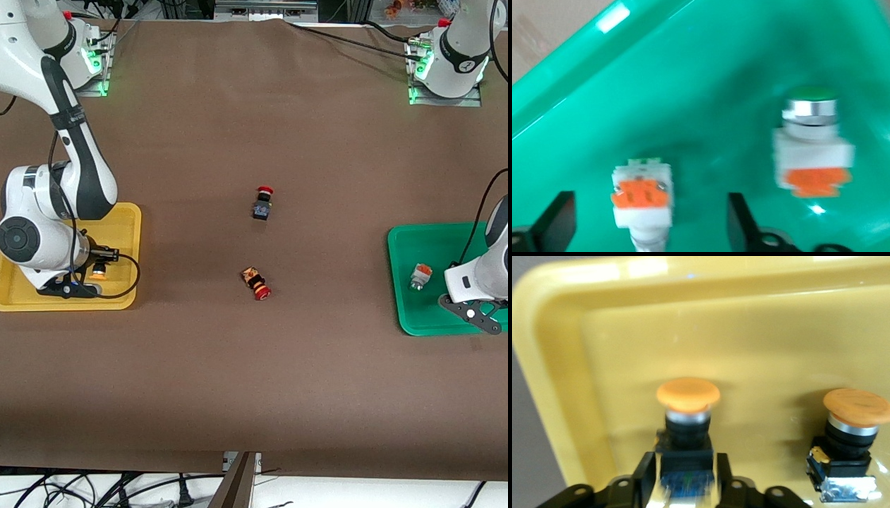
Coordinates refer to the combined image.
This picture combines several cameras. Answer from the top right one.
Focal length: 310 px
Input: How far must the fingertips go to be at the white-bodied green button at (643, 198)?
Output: 2.5 cm
